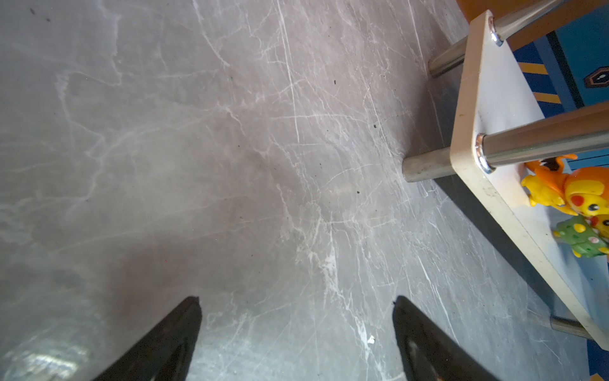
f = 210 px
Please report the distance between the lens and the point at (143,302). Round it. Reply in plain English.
In this image, the depth of the point at (143,302) is roughly 10 cm.
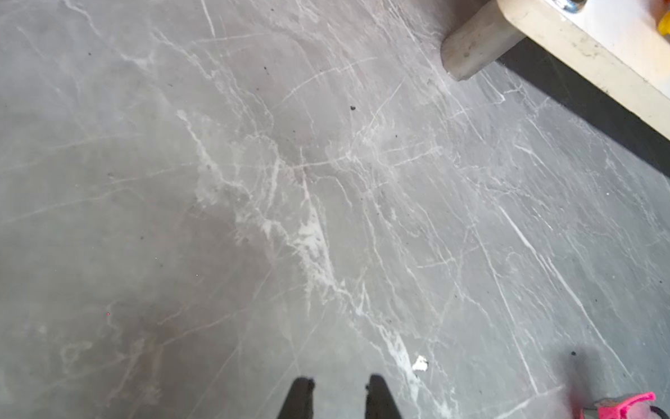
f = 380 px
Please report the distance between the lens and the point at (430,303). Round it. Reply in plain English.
In this image, the depth of the point at (430,303) is roughly 18 cm.
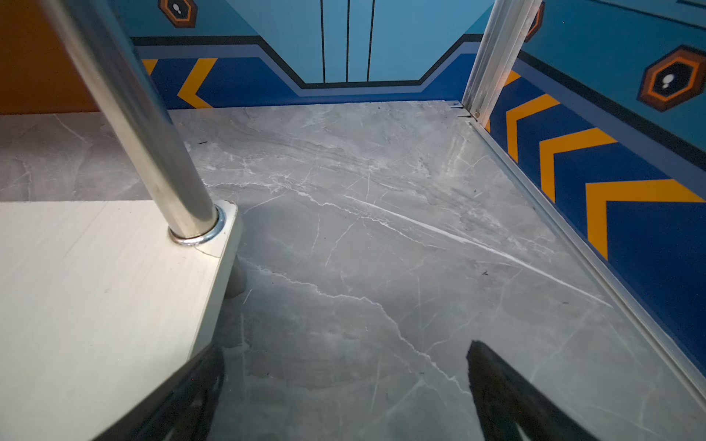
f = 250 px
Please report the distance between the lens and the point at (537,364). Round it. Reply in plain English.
In this image, the depth of the point at (537,364) is roughly 16 cm.
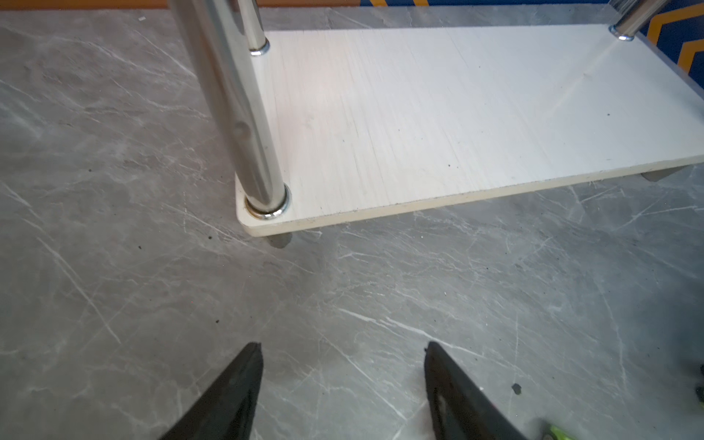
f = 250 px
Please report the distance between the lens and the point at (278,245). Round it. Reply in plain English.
In this image, the depth of the point at (278,245) is roughly 22 cm.
